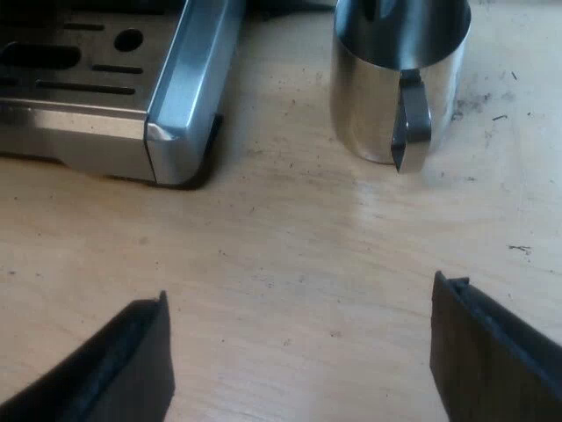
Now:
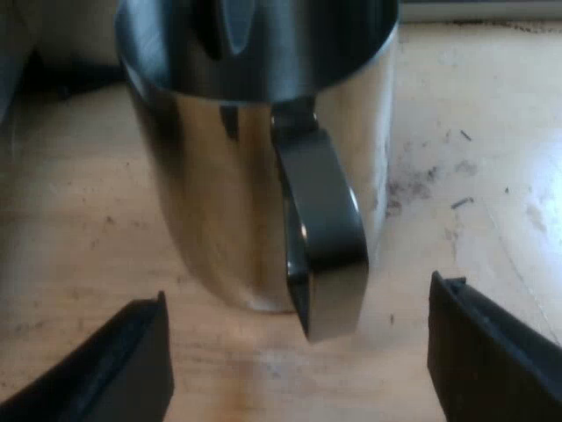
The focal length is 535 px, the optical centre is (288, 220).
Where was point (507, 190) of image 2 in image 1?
[529, 114]
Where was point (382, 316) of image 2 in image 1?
[437, 173]
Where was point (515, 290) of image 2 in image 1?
[514, 170]
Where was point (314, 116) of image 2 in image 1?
[419, 74]
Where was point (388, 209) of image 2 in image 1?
[454, 116]
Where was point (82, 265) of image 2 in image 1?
[279, 124]
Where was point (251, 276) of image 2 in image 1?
[372, 141]
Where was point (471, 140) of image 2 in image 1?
[516, 79]
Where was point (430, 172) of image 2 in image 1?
[486, 96]
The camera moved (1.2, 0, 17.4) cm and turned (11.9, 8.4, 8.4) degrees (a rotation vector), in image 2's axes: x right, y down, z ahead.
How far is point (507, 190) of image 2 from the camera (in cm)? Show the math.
In image 1: (529, 114)
Lens distortion: small
Without the rotation = (529, 114) rotated by (-11.9, -8.4, -8.4) degrees = (427, 203)
Parallax in x = 427 - 507 = -80 px
Pixels from centre = 427 - 288 = 139 px
Depth = (focal length * move right - pixels from centre * move ahead) / parallax = (535 * 1.2 - 139 * 17.4) / (-80) = (642 - 2418.6) / (-80) = -1776.6 / (-80) = 22.2 cm
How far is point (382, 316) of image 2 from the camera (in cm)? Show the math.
In image 1: (437, 173)
Lens distortion: small
Without the rotation = (437, 173) rotated by (-11.9, -8.4, -8.4) degrees = (355, 269)
Parallax in y = 269 - 316 = -47 px
Pixels from centre = 269 - 220 = 49 px
Depth = (focal length * move down - pixels from centre * move ahead) / parallax = (535 * 0 - 49 * 17.4) / (-47) = (0 - 852.6) / (-47) = -852.6 / (-47) = 18.1 cm
